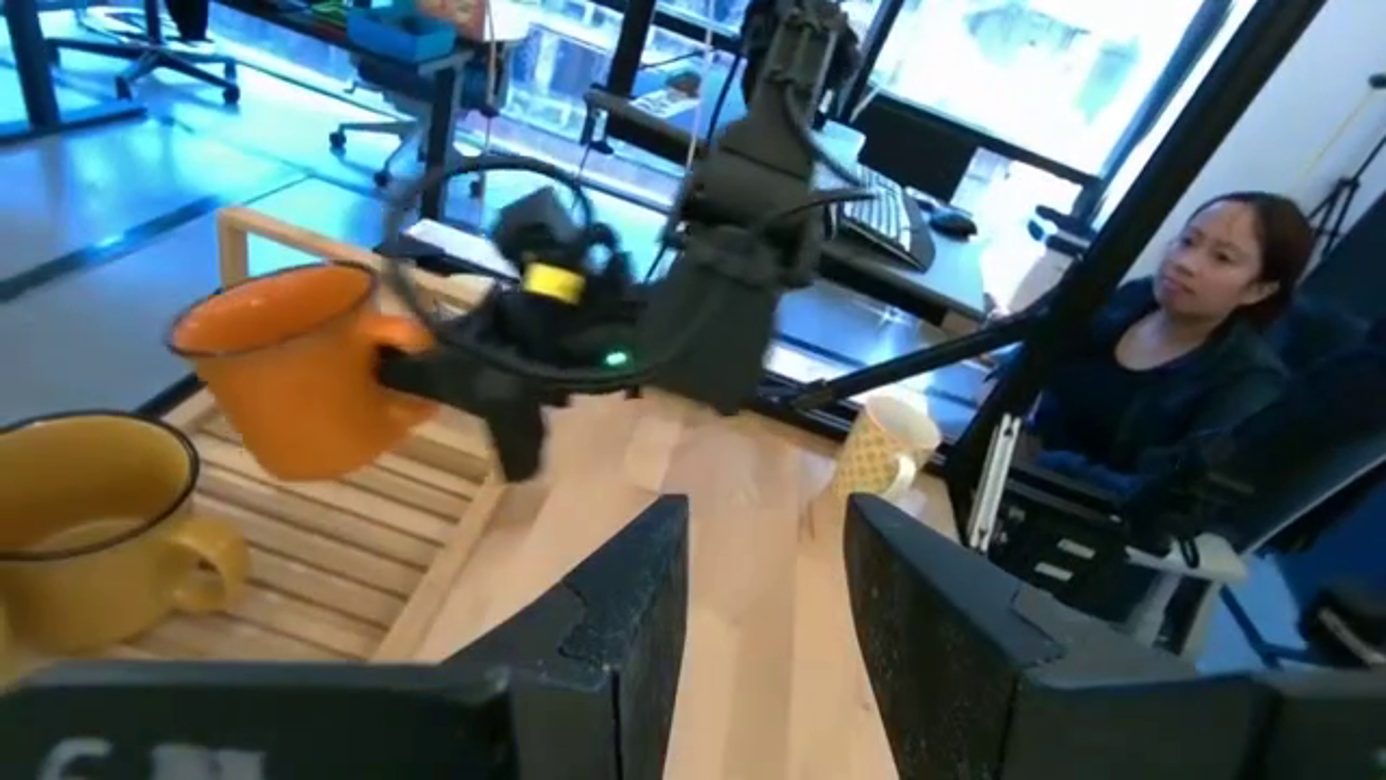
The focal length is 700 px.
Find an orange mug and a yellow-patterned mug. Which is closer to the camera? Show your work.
Orange mug: pixel (315, 397), depth ≈ 38.3 cm
Yellow-patterned mug: pixel (893, 440), depth ≈ 69.4 cm
Comparison: 38.3 < 69.4
Closer: orange mug
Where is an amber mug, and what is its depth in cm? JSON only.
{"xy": [113, 560], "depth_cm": 36.8}
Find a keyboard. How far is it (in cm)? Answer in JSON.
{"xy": [882, 219], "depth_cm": 132.6}
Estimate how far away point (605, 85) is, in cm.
126.6
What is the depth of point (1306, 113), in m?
2.440
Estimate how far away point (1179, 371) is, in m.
1.197
